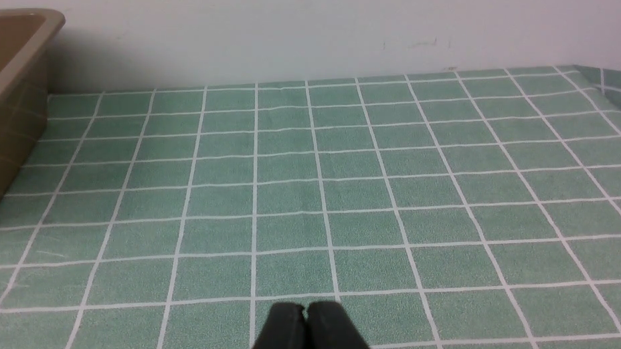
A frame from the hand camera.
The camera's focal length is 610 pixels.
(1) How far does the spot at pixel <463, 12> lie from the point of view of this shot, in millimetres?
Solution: approx. 569 millimetres
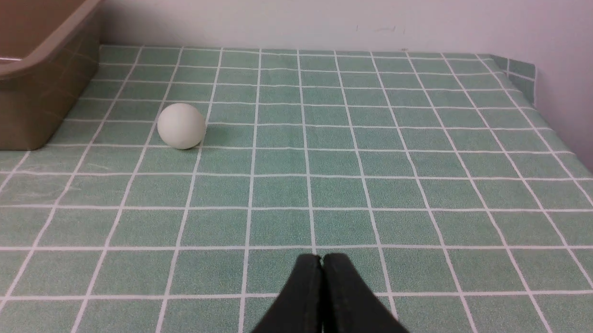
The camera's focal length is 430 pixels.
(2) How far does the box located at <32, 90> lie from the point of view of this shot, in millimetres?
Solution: approx. 341 millimetres
